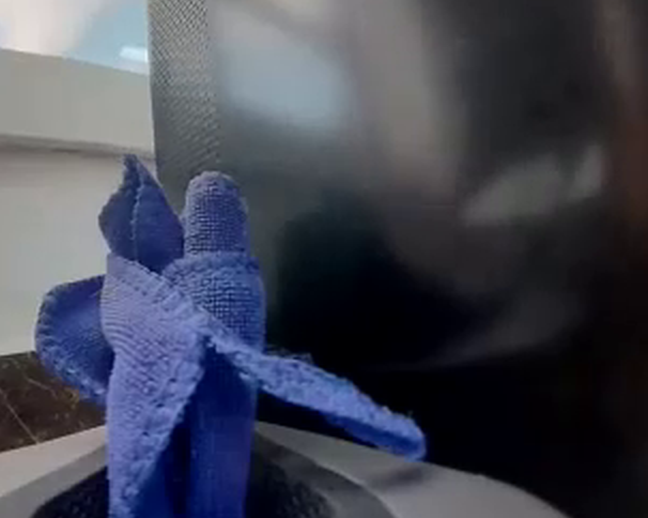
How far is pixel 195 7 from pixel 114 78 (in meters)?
0.192

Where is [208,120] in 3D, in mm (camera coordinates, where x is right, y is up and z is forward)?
(-53, 70, 147)

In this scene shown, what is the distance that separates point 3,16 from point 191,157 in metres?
0.834

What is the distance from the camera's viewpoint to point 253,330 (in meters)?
0.081

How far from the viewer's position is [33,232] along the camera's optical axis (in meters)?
0.211

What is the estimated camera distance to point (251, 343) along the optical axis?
7.8cm

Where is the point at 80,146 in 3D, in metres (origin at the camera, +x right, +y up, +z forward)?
(-0.224, 0.114, 0.239)

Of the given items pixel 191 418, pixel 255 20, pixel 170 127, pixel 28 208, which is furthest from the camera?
pixel 28 208

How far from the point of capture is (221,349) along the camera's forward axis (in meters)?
0.070

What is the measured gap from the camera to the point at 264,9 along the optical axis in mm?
123

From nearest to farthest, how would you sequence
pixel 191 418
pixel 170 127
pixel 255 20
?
pixel 191 418
pixel 255 20
pixel 170 127

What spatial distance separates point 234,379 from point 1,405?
0.277m

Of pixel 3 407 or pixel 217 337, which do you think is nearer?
pixel 217 337

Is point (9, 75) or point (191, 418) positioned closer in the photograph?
point (191, 418)

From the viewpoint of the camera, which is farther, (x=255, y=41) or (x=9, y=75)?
(x=9, y=75)

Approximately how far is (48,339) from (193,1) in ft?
0.616

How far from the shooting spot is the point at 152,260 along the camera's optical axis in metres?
0.087

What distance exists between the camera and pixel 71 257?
241 millimetres

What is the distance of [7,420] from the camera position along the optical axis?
0.553 ft

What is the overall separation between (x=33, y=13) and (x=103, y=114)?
0.661 metres

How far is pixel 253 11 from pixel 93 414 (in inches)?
13.57

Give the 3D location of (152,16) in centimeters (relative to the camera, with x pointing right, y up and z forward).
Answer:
(-9.9, 16.7, 16.6)

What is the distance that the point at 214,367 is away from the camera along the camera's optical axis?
0.069 m
